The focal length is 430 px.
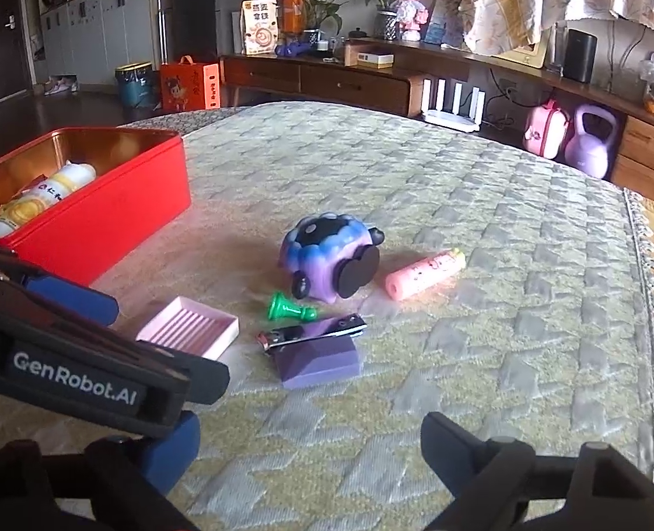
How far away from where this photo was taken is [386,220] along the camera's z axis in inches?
13.19

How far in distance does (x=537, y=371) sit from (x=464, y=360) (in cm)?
4.2

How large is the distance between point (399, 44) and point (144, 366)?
1862 millimetres

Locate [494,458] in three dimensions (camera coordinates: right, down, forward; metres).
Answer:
(0.036, 0.040, 0.080)

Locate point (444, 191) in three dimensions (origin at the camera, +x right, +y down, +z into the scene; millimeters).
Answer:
(107, -70, 387)

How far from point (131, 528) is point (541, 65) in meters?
1.89

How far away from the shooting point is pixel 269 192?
0.37 metres

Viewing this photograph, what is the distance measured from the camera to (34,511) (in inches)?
1.95

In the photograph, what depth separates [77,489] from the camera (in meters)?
0.07

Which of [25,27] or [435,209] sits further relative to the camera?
[25,27]

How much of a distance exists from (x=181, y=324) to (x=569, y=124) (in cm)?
160.4

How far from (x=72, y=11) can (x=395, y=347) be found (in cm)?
441.3

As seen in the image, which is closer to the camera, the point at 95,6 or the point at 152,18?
the point at 152,18

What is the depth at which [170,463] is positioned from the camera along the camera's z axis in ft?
0.35

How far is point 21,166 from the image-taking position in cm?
34.7

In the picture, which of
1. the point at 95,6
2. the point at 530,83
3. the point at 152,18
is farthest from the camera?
the point at 95,6

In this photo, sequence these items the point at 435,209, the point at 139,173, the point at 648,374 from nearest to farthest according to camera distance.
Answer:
the point at 648,374
the point at 139,173
the point at 435,209

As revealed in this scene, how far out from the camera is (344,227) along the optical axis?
0.752 feet

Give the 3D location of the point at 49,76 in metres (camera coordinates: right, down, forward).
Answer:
(-3.078, -2.255, 3.859)

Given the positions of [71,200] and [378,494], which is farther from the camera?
[71,200]

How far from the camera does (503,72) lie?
57.15 inches

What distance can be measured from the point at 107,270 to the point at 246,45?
219.7cm

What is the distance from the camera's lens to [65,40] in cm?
331.2
